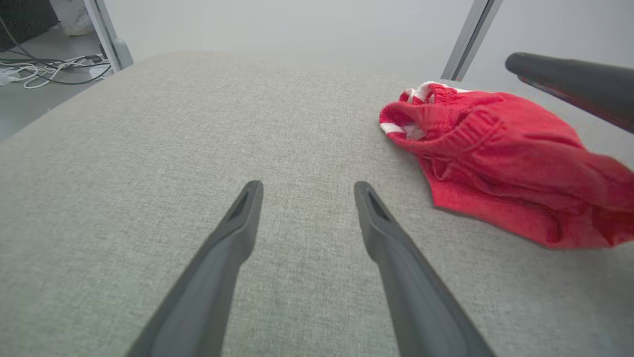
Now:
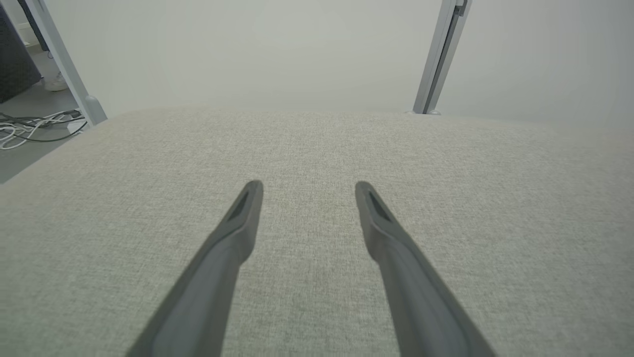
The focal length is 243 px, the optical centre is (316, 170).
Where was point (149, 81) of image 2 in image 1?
[179, 25]
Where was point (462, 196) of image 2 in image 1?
hidden
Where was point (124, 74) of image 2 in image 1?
[154, 15]
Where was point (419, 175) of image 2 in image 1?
hidden
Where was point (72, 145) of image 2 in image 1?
[127, 71]
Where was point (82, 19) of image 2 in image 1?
out of view
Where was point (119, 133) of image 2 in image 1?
[171, 64]
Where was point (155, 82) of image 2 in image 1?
[185, 25]
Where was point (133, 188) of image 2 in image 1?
[201, 106]
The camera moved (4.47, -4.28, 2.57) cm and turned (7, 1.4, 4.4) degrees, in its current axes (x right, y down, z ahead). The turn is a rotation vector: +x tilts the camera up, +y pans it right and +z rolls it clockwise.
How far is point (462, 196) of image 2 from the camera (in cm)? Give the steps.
Same point in image 1: hidden, so can't triangulate
Depth by eye ≈ 21.2 cm
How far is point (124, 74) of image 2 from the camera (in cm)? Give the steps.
Same point in image 1: (154, 15)
Lens distortion: too large to triangulate
Depth by eye ≈ 66.6 cm
